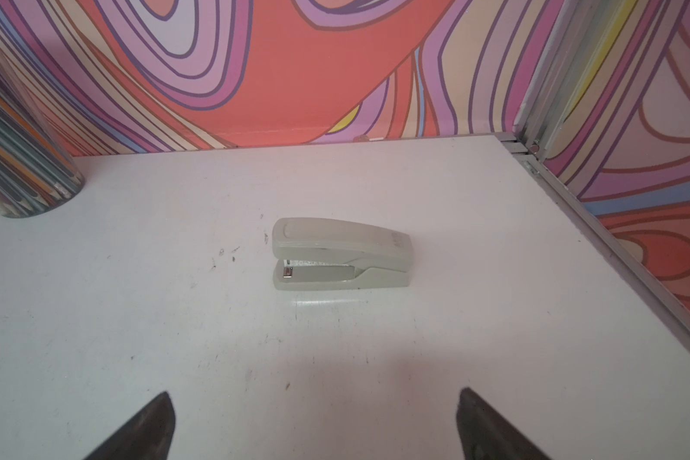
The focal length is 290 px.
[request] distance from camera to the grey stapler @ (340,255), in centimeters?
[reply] I'd estimate 21.4 centimeters.
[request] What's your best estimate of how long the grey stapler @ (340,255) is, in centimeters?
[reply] 10.8 centimeters.
